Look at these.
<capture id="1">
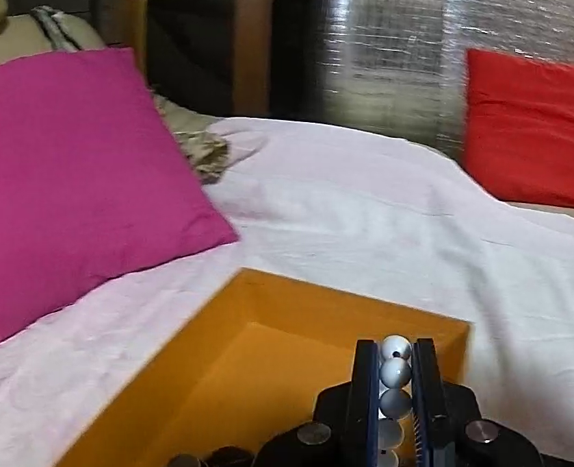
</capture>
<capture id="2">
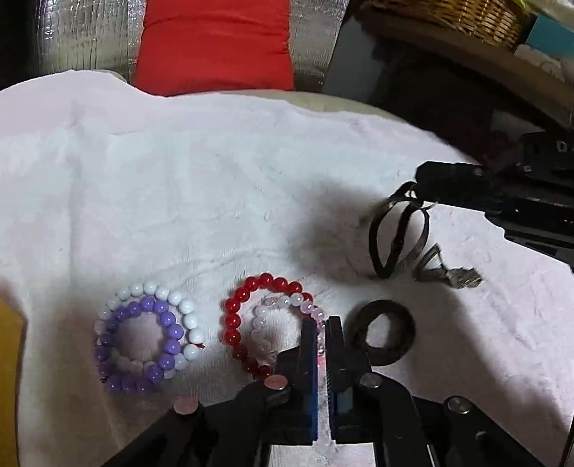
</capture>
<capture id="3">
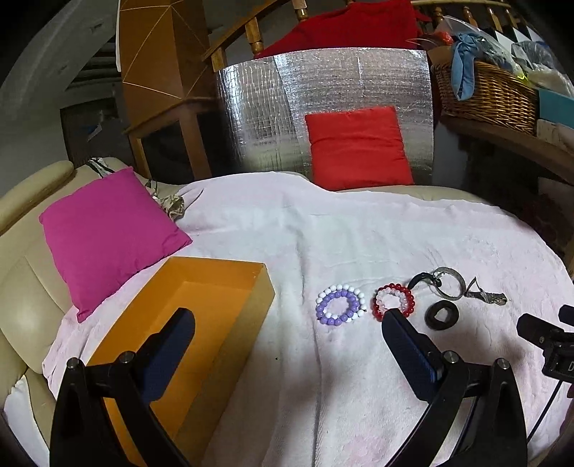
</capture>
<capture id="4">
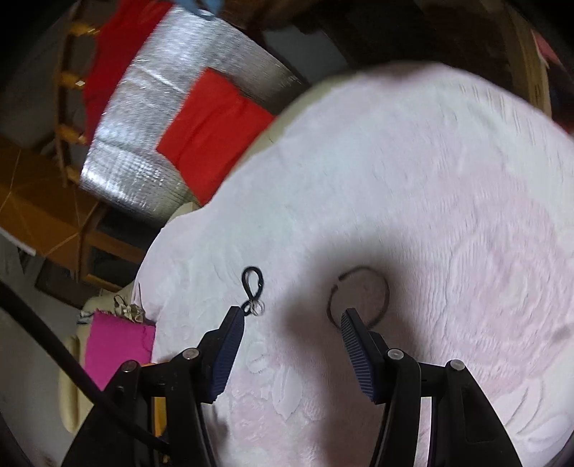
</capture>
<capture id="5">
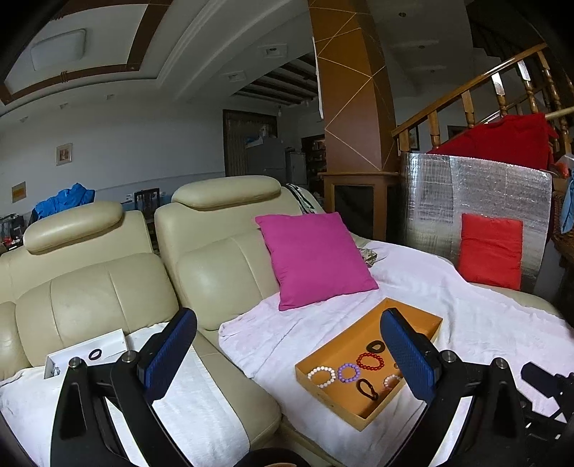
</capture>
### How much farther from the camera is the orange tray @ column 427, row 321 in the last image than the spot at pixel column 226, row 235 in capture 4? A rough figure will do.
0.09 m.

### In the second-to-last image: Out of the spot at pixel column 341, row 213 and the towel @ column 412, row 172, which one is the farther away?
The spot at pixel column 341, row 213.

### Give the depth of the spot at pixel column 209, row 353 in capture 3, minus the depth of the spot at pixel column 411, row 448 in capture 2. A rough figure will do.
0.21 m.

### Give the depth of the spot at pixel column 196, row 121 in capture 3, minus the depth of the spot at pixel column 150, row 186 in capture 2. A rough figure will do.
0.55 m.

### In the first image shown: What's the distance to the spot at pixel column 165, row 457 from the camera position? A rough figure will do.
0.26 m.

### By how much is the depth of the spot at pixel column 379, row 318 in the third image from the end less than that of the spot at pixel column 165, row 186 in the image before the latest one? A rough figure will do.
0.67 m.

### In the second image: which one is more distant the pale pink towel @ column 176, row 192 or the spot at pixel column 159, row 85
The spot at pixel column 159, row 85.

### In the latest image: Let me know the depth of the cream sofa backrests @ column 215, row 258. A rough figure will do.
0.75 m.

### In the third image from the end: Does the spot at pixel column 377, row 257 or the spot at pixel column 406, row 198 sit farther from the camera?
The spot at pixel column 406, row 198.

